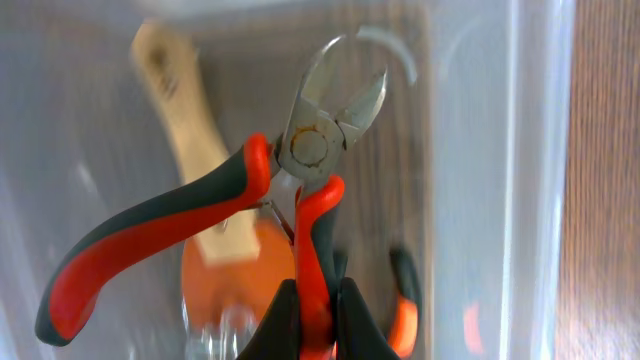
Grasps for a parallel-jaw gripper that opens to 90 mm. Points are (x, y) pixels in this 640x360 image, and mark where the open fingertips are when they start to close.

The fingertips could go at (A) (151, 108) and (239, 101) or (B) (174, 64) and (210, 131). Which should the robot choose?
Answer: A

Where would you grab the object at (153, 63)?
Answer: [[182, 17], [198, 172]]

